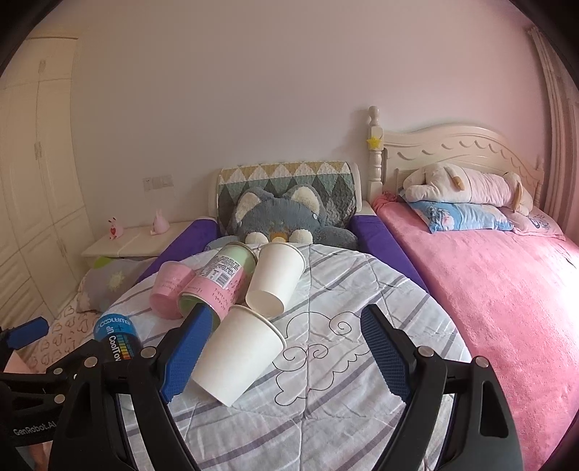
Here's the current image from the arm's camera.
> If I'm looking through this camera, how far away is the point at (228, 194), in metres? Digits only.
1.032
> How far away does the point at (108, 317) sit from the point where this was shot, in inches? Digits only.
7.9
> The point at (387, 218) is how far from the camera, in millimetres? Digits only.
932
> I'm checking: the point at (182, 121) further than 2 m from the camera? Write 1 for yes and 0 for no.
0
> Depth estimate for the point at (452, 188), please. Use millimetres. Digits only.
816
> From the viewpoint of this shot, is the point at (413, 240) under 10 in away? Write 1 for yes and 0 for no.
0
